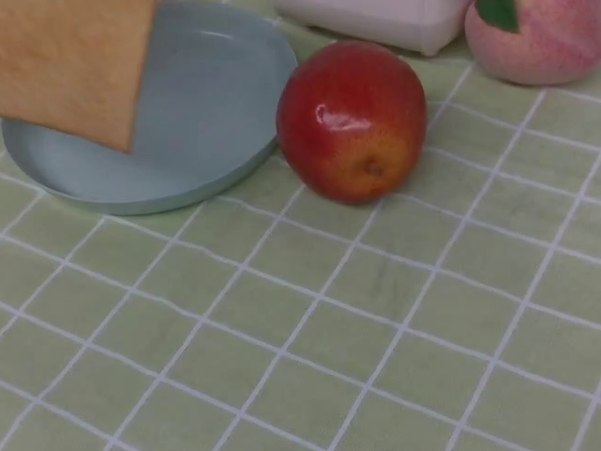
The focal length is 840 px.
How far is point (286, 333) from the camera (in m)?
0.425
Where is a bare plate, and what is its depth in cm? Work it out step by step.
Location: (220, 65)
Edges: (61, 195), (280, 32)
Apparent size = √((280 - 61)² + (195 - 32)²) = 273 px
Actual size ≈ 17.5 cm
Depth = focal length × actual size / apparent size = 840 × 17.5 / 273 = 53.8 cm
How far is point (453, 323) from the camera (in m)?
0.414
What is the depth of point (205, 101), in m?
0.534
